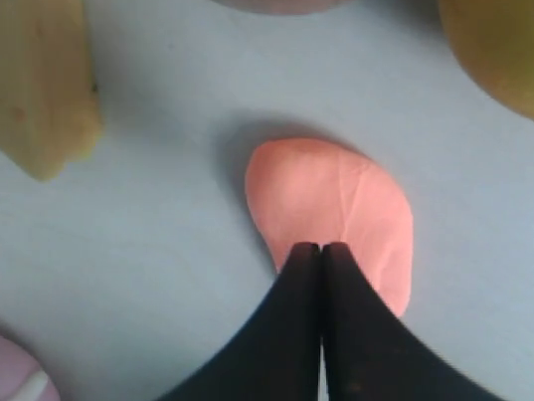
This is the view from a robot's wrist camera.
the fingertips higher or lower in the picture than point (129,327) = higher
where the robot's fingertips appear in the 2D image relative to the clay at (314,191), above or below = below
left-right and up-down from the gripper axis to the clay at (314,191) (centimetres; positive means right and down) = [-0.2, -1.0]
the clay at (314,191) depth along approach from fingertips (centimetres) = 2.8
